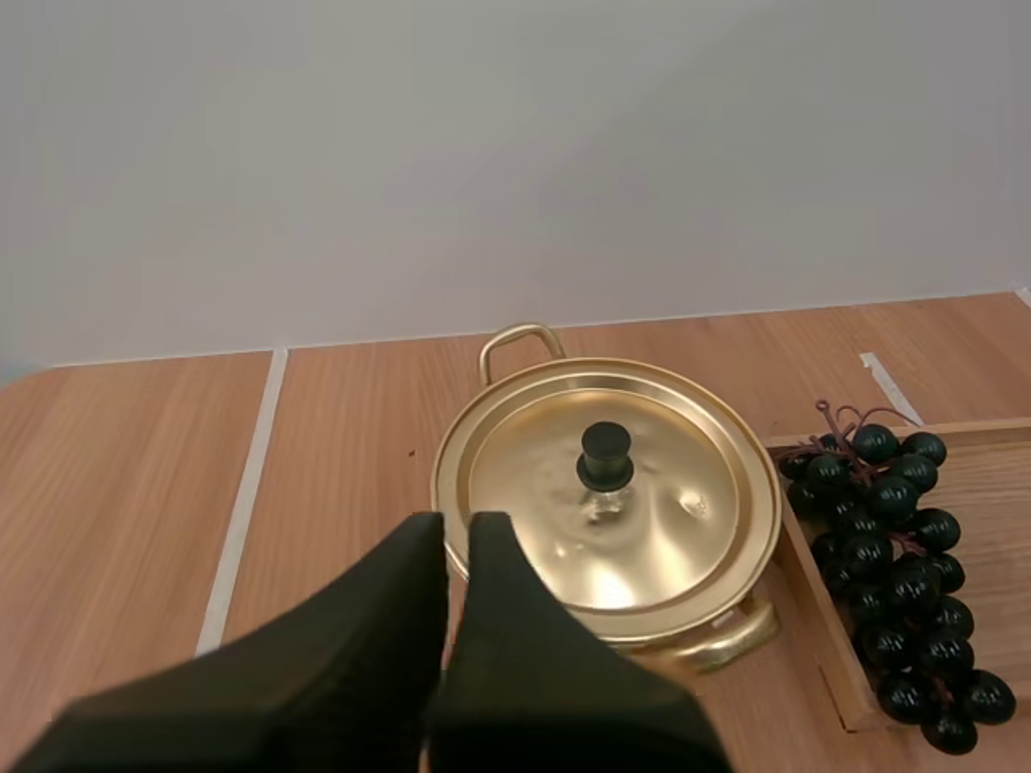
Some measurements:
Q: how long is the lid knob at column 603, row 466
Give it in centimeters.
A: 3.4
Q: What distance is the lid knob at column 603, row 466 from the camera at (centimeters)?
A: 29.4
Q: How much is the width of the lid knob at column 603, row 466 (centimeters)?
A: 2.4
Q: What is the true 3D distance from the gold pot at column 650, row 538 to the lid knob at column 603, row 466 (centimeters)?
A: 3.9
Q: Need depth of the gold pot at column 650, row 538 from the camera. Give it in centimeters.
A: 28.6
